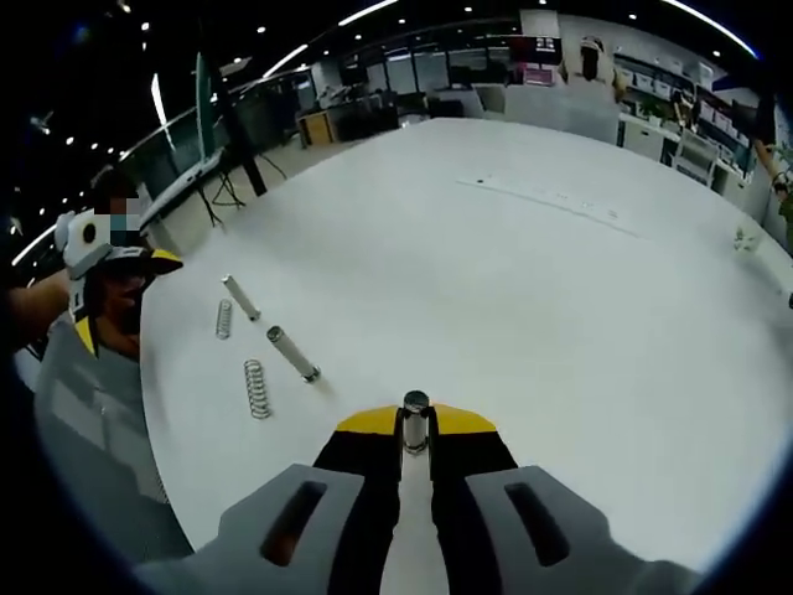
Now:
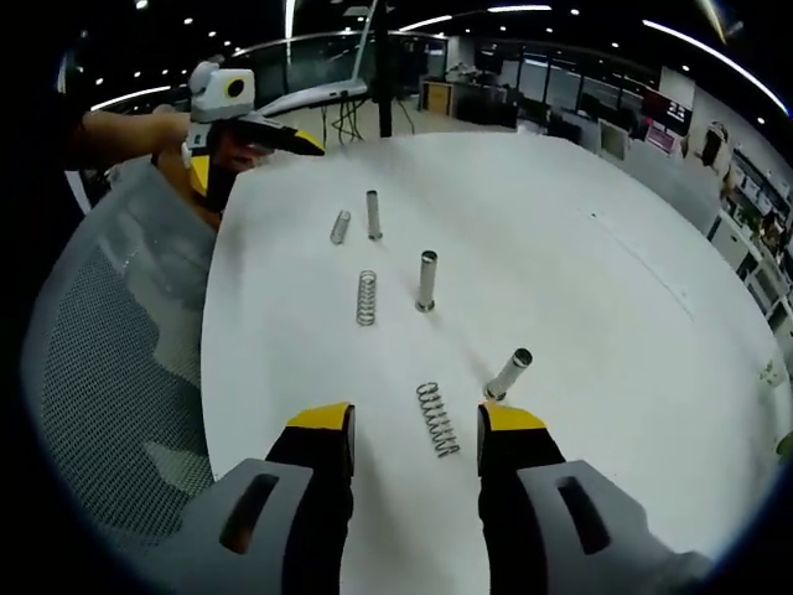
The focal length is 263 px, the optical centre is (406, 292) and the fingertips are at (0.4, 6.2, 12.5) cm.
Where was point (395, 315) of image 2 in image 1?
[288, 396]
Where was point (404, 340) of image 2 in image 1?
[299, 419]
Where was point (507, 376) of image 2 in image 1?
[404, 429]
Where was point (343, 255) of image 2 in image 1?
[231, 349]
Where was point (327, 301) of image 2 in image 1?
[228, 405]
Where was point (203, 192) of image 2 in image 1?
[92, 355]
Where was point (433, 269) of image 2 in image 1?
[289, 343]
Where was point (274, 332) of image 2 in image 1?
[197, 449]
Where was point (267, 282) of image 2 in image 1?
[182, 402]
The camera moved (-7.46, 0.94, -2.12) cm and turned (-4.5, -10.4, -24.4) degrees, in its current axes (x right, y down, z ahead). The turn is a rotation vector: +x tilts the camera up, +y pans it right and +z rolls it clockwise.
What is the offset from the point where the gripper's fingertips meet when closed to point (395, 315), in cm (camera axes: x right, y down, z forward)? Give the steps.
Match in image 1: (288, 396)
Lens distortion: too large to triangulate
Depth: about 22.4 cm
Right of the camera = (x - centre x) * depth / focal length = (395 - 406) * 22.4 / 263 = -0.9 cm
Down from the camera = (y - centre y) * depth / focal length = (315 - 292) * 22.4 / 263 = 2.0 cm
Offset = (right, down, depth) - fingertips = (-0.9, 2.0, 22.4) - (0.4, 6.2, 12.5) = (-1.3, -4.2, 9.9) cm
Between the fingers? no
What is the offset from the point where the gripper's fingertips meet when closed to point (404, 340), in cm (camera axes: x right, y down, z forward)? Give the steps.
Match in image 1: (299, 419)
Lens distortion: too large to triangulate
Depth: about 20.7 cm
Right of the camera = (x - centre x) * depth / focal length = (404 - 406) * 20.7 / 263 = -0.2 cm
Down from the camera = (y - centre y) * depth / focal length = (340 - 292) * 20.7 / 263 = 3.8 cm
Offset = (right, down, depth) - fingertips = (-0.2, 3.8, 20.7) - (0.4, 6.2, 12.5) = (-0.6, -2.4, 8.2) cm
Between the fingers? no
